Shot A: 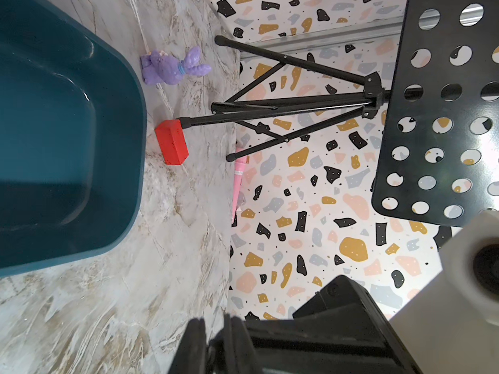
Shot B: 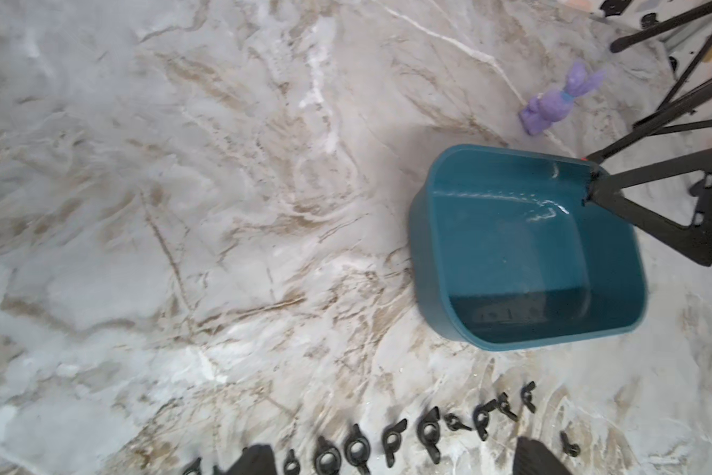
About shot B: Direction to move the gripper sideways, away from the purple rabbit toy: left.
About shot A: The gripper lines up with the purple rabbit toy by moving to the left.
